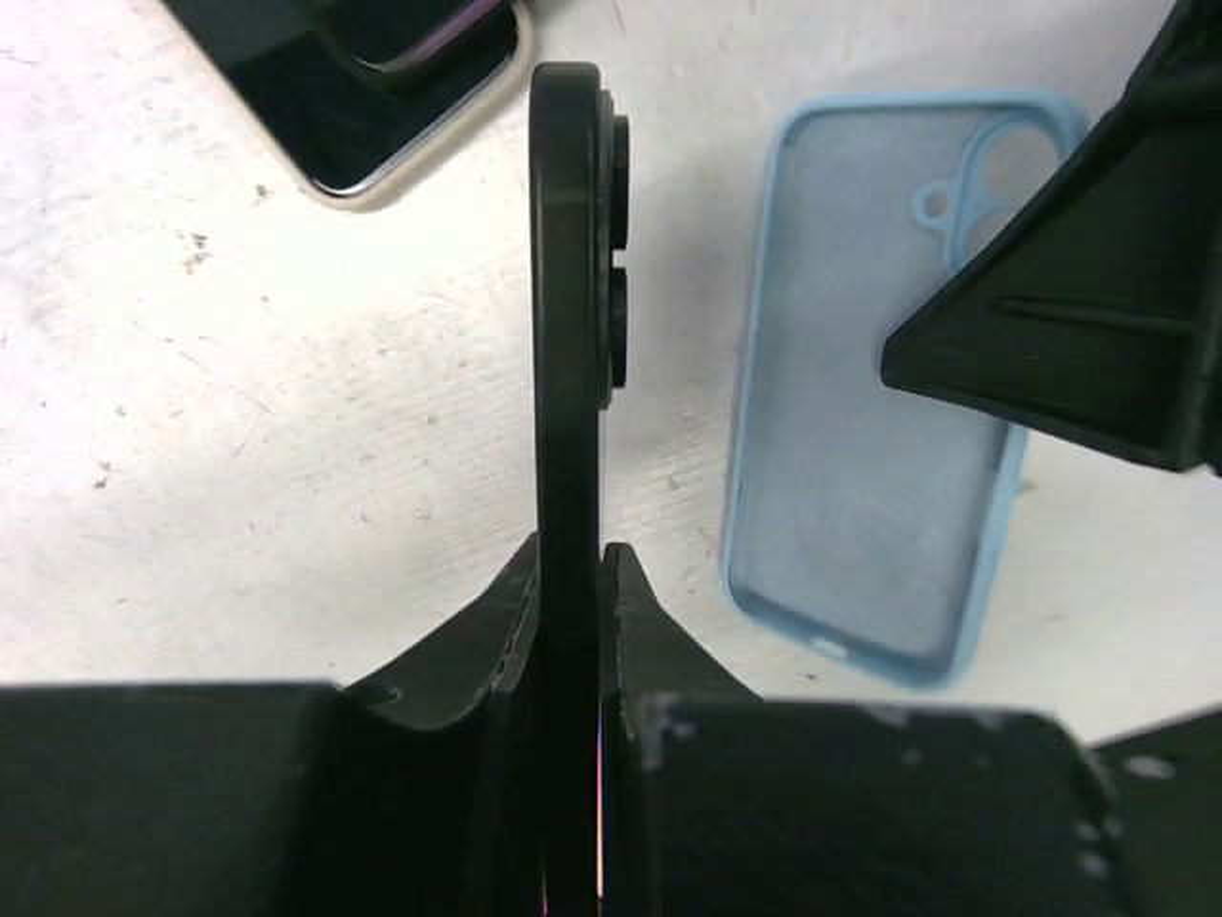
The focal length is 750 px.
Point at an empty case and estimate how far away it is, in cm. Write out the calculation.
Position in the image: (871, 381)
Edges: (830, 657), (938, 93)
Apparent size = sqrt((938 - 830)^2 + (657 - 93)^2) = 574 px
Actual size ≈ 15.7 cm
Distance = focal length * actual size / apparent size = 750 * 15.7 / 574 = 20.5 cm
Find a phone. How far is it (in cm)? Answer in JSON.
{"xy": [568, 289], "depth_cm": 8.9}
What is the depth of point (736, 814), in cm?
3.1
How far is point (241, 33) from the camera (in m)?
0.185
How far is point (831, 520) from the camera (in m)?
0.216
